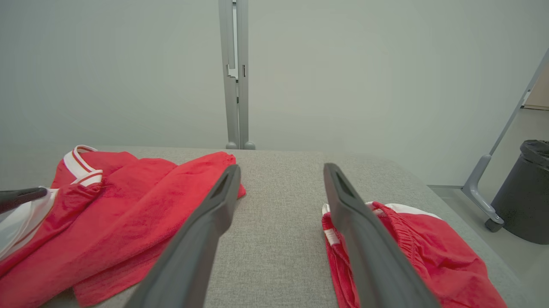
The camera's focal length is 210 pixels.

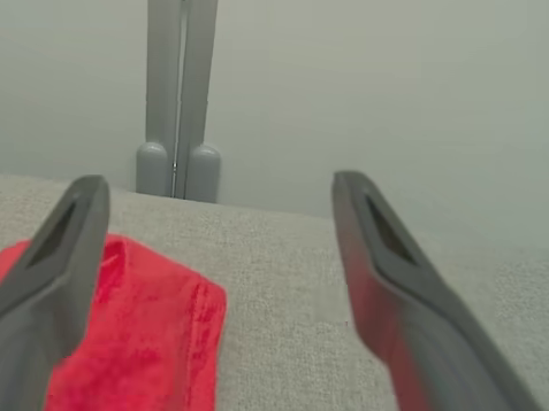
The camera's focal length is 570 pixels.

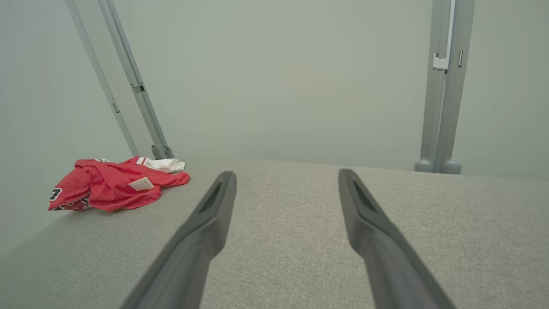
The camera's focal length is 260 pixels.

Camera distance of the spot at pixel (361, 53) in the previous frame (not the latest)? The camera is 63.0 centimetres from the spot at pixel (361, 53) in the previous frame (not the latest).
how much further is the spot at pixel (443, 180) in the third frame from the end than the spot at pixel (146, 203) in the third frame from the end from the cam Around 65.7 centimetres, I think.
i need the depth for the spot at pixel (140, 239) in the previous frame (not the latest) Estimated at 36.9 centimetres.
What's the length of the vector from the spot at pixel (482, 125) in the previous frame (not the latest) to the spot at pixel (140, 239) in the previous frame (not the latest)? Best guess: 46.7 centimetres.
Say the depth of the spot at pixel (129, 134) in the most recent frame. 99.5 centimetres.
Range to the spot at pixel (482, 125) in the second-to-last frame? It's 68.1 centimetres away.
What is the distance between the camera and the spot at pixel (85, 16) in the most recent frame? Close to 83.1 centimetres.
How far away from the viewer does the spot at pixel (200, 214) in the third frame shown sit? Estimated at 8.6 centimetres.
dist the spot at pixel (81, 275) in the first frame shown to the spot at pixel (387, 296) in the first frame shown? Best guess: 23.6 centimetres.
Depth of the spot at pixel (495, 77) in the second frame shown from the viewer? I'd estimate 64.5 centimetres.
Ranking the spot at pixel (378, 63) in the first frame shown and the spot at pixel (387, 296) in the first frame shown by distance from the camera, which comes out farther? The spot at pixel (378, 63) in the first frame shown.
